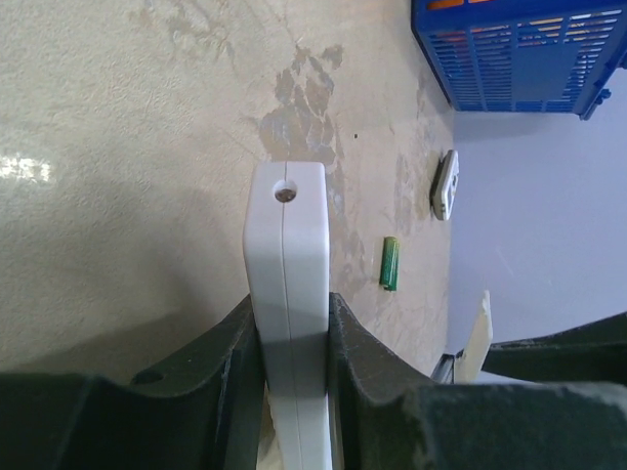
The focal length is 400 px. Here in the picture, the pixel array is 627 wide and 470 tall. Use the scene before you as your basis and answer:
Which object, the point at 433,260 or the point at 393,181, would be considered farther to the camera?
the point at 433,260

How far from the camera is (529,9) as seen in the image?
1.174 feet

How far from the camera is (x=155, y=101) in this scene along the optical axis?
0.125 meters

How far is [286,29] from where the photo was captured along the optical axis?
193 millimetres

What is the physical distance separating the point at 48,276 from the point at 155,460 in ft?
0.223

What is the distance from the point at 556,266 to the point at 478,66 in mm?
408

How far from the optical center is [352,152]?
279 mm

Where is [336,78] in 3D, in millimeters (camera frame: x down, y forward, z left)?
(-98, 249, -14)

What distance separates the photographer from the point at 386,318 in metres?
0.370

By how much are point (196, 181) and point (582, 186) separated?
0.743 m

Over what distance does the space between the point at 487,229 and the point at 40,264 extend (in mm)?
762

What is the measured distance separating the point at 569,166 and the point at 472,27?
42.5 cm

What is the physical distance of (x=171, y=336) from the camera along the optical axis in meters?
0.134

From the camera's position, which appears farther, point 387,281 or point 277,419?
point 387,281

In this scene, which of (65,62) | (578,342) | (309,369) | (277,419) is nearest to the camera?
(65,62)

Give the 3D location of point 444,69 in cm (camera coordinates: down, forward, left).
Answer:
(-21.5, 51.3, -17.0)

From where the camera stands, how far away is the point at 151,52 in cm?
12.3

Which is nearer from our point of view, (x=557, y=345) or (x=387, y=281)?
(x=557, y=345)

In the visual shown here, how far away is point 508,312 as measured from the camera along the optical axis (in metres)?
0.732

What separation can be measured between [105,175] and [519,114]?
30.74 inches

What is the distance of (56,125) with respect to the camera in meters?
0.098

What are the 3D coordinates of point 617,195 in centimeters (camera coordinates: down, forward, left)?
(-6.7, 65.8, -51.2)

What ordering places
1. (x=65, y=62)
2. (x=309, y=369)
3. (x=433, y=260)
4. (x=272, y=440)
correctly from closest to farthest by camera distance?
1. (x=65, y=62)
2. (x=309, y=369)
3. (x=272, y=440)
4. (x=433, y=260)
